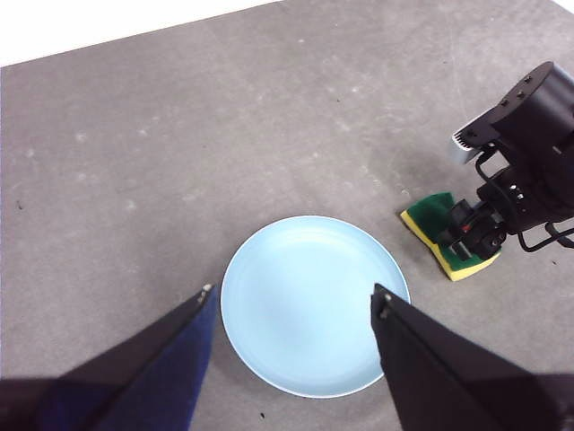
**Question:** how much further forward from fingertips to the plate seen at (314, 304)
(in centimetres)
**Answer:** 27.1 centimetres

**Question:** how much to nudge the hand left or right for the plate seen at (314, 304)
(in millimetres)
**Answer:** 23 millimetres to the right

